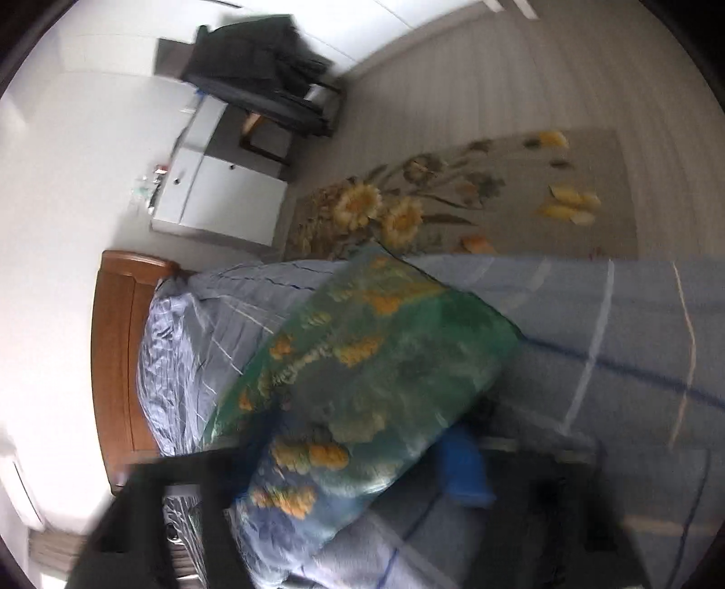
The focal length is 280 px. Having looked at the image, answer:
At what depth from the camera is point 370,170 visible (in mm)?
1001

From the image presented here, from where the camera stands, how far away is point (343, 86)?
53.49 inches

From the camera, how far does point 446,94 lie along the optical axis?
2.455 ft

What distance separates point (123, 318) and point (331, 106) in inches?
70.37

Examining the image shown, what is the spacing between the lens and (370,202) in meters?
0.968

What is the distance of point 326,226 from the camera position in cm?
116.9

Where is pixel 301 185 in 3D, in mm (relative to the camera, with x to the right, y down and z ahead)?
(-301, -720, 1464)

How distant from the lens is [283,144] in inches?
69.01

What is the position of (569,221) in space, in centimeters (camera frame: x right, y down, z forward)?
(46.1, -19.6, 44.7)

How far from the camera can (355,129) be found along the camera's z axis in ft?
3.761

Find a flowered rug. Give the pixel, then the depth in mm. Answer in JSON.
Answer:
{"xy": [453, 195], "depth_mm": 697}

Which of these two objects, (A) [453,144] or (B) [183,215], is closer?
(A) [453,144]

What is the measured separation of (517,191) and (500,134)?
0.687 feet

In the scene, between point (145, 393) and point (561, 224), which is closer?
point (561, 224)

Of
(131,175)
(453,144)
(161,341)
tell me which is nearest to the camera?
(453,144)

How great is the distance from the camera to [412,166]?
2.740 feet

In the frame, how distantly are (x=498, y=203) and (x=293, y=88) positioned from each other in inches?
47.26

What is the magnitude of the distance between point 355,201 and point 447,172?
0.415m
